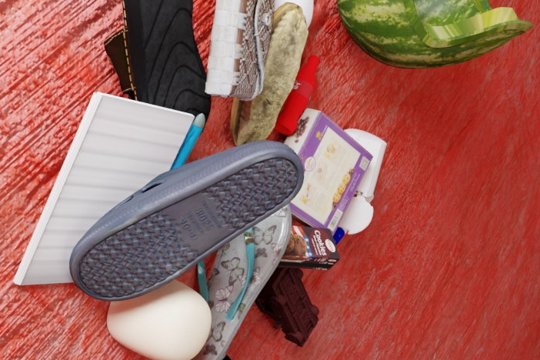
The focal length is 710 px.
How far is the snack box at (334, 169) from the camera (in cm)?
102.6
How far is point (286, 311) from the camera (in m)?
1.037
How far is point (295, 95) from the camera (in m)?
0.970
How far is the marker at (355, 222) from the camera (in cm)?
121.7
